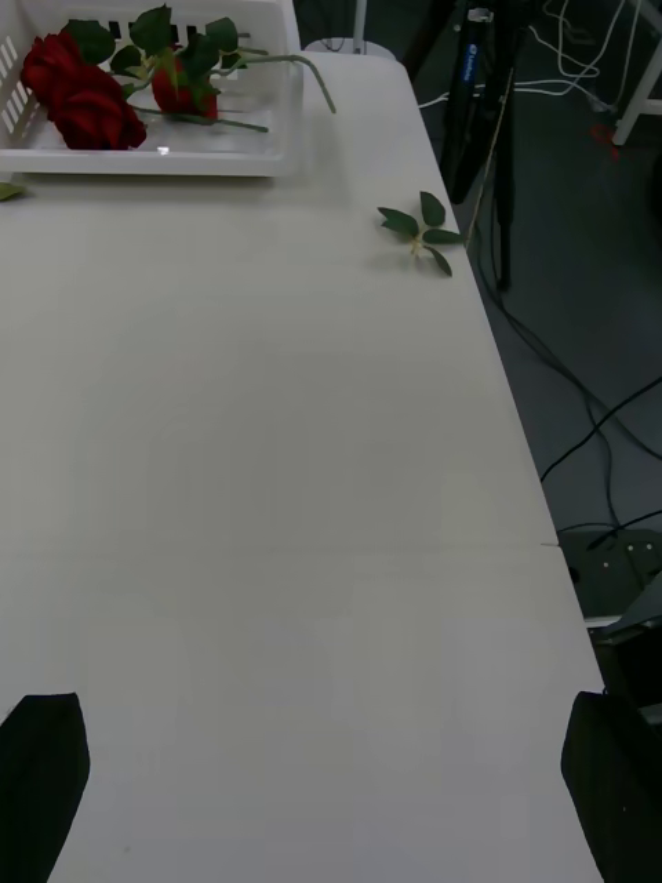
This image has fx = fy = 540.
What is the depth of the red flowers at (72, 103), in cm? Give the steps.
Real size ≈ 8.7 cm
Edge pixels: (50, 119), (110, 76)
Size in the image = √((110 − 50)² + (119 − 76)²) = 74 px
Distance from the camera = focal length × real size / size in the image = 540 × 8.7 / 74 = 63.5 cm
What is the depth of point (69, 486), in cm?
40.2
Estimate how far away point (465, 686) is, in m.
0.34
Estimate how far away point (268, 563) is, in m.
0.38
